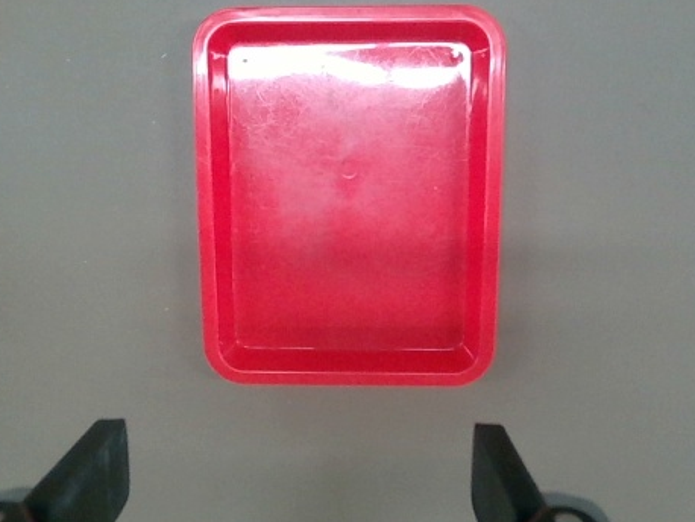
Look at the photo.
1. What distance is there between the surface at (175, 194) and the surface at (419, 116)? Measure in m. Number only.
0.235
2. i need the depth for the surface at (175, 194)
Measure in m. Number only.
0.541
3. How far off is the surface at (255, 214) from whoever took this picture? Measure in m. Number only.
0.542
